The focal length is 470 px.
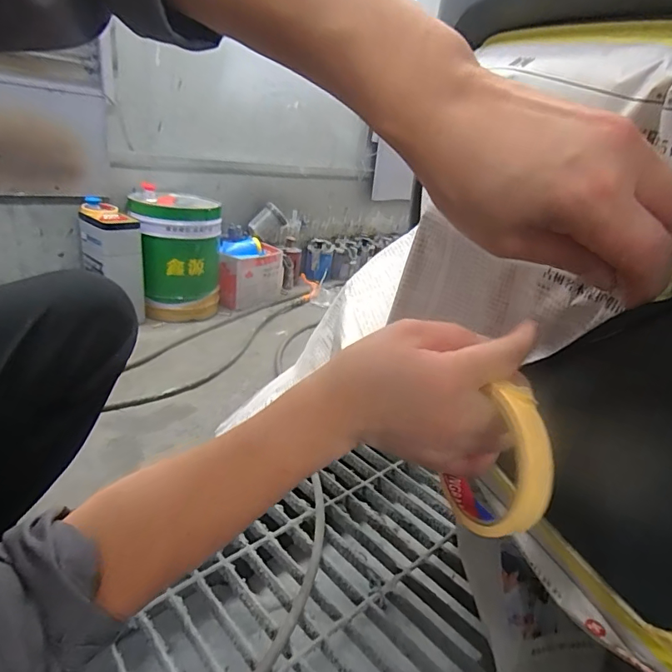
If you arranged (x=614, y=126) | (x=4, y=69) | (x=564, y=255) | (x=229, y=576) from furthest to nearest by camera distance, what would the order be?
(x=4, y=69) > (x=229, y=576) > (x=564, y=255) > (x=614, y=126)

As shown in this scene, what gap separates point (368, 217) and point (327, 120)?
22.45 inches

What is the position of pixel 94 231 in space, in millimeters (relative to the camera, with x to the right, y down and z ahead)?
(-682, -294, 1360)

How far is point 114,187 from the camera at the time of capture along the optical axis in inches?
58.57

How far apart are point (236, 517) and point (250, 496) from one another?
1.9 cm

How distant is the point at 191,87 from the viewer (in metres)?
1.56

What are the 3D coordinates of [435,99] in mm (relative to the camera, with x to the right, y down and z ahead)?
(45, -106, 217)

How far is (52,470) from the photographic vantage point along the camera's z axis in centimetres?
51.6

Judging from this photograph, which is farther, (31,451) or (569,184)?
(31,451)

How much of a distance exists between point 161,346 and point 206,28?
113.5cm

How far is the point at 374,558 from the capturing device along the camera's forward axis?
0.75 m

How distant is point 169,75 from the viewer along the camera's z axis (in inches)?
59.48

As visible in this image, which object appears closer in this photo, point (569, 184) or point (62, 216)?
point (569, 184)

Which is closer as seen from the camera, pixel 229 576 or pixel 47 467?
pixel 47 467

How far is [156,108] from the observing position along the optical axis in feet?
5.05

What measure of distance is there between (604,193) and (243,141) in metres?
1.72

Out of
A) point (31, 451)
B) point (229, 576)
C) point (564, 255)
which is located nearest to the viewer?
point (564, 255)

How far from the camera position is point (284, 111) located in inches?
68.40

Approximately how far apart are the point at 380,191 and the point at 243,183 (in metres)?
0.72

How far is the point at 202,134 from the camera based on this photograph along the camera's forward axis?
1.66 m

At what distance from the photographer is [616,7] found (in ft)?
0.90

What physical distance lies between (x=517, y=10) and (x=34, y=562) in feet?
1.56

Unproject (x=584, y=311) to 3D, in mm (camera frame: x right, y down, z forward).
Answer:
(151, -14, 284)
